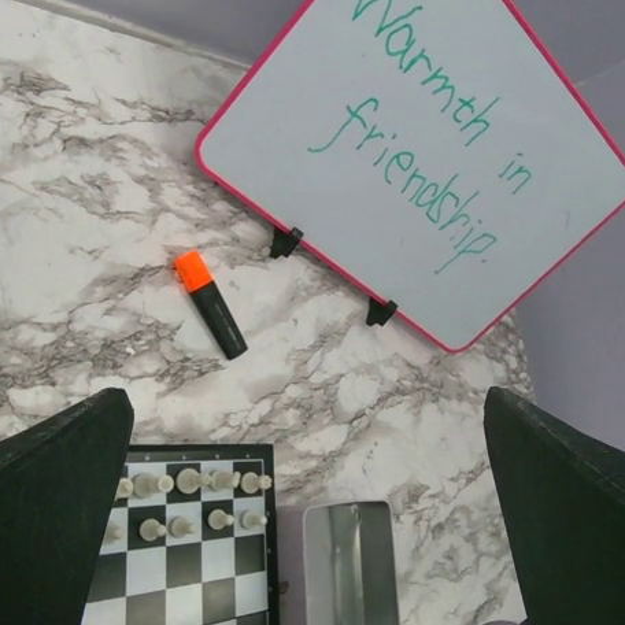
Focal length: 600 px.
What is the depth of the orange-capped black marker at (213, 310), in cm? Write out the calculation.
Actual span ≈ 10.3 cm
Opposite edges: (184, 255), (237, 356)
Span in pixels = √((237 - 184)² + (356 - 255)²) = 114 px
Depth = focal length · actual span / span in pixels = 600 · 10.3 / 114 = 54.2 cm
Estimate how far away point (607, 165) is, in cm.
64.8
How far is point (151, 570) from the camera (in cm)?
44.8
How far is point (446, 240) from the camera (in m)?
0.660
